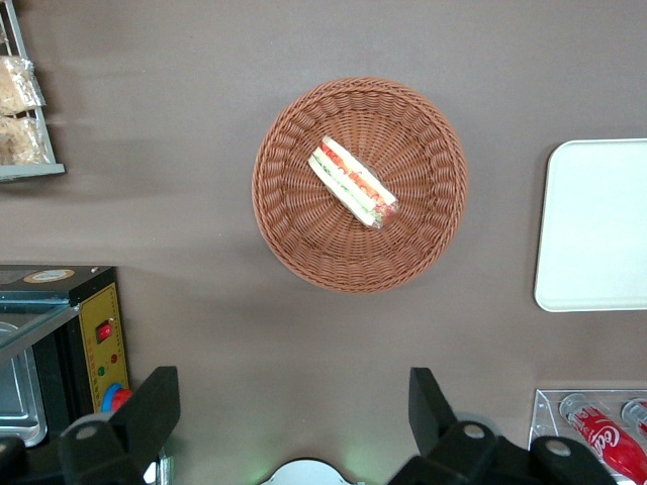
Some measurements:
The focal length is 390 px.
How far into the scene is the spot at (275, 40), counting from the camera?
Maybe 54.0 centimetres.
I need to know if the spot at (406, 303) is closer than 100 centimetres to the camera. (Y/N)
Y
Tell me how far it is between the spot at (346, 297) and the sandwich @ (352, 184).
About 21.3 centimetres, straight-line.
Depth of the round reddish-brown wicker basket @ (292, 222) from the viewer?
Around 59.0 centimetres.
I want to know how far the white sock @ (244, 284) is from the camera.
I don't see any white sock in this image.
